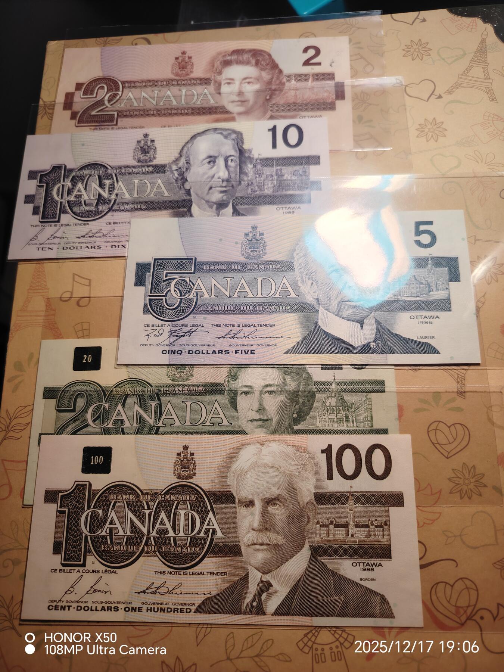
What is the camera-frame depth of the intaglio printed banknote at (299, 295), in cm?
20.5
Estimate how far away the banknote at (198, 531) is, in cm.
18.4
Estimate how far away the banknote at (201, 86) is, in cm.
23.8
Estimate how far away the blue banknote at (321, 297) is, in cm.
20.5
